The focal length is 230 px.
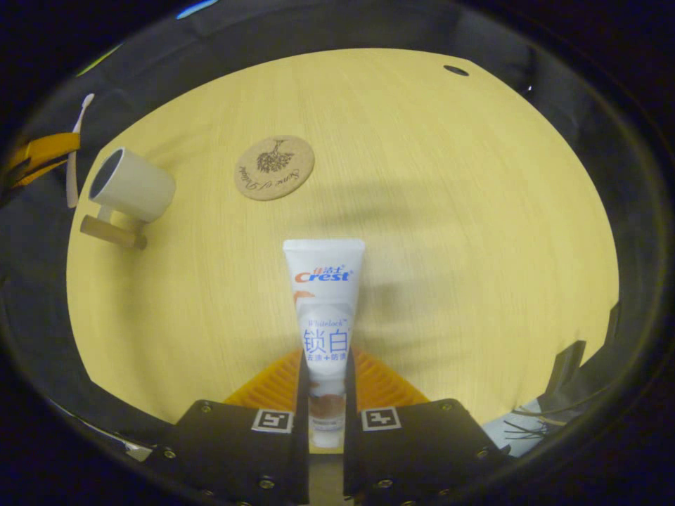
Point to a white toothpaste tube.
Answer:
(325, 303)

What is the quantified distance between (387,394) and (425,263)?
5.28 inches

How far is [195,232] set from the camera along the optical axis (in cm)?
22.0

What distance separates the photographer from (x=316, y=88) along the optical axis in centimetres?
25.5

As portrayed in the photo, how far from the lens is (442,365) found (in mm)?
167

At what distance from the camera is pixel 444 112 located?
0.223 m

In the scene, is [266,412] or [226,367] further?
[226,367]

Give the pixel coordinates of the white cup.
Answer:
[130,186]

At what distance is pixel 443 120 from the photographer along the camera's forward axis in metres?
0.220

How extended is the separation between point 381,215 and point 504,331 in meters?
0.181

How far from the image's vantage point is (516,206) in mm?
187

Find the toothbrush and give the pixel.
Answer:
(71, 162)

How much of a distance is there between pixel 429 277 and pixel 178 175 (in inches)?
13.58

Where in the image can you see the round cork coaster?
(274,167)

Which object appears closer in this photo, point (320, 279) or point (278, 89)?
point (320, 279)

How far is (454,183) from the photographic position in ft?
0.660

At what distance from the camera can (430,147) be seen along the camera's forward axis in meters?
0.213

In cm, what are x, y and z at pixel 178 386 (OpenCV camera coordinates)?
(-20.0, 19.2, 18.2)

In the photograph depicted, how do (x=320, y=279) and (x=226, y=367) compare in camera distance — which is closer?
(x=320, y=279)

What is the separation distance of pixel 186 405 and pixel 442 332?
32.2cm

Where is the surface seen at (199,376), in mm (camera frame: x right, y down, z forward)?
(-156, 159, 184)
